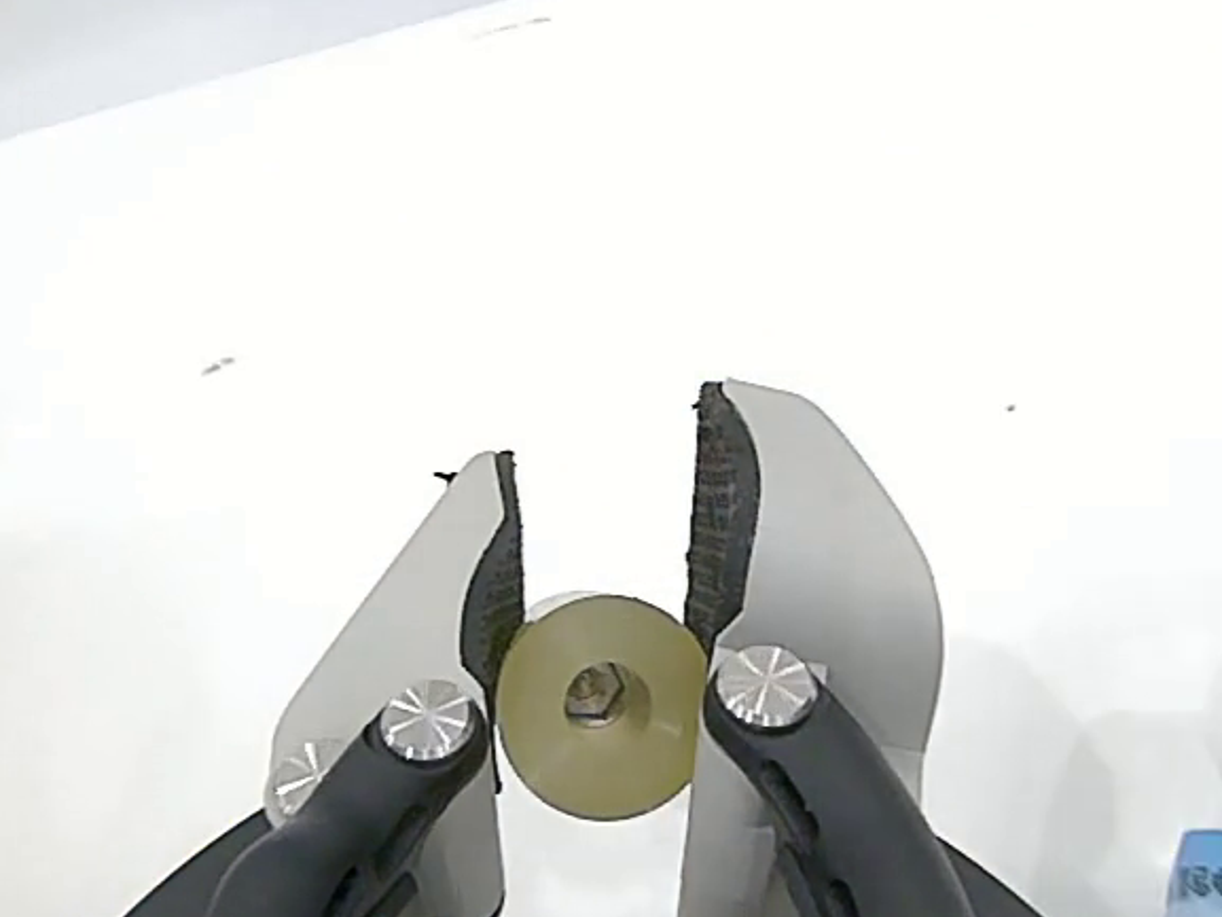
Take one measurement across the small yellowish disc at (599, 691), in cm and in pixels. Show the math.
Real span ~ 2.5 cm
Edges: (582, 819), (613, 596)
Span in the image = sqrt((613 - 582)**2 + (819 - 596)**2) = 225 px
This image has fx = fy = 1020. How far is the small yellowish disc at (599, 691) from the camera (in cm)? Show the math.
Depth = focal length * real span / span in the image = 1020 * 2.5 / 225 = 11.3 cm
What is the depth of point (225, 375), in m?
0.283
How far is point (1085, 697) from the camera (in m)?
0.161
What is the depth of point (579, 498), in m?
0.218
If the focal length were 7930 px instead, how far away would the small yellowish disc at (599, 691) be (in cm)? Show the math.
Depth = focal length * real span / span in the image = 7930 * 2.5 / 225 = 88.1 cm
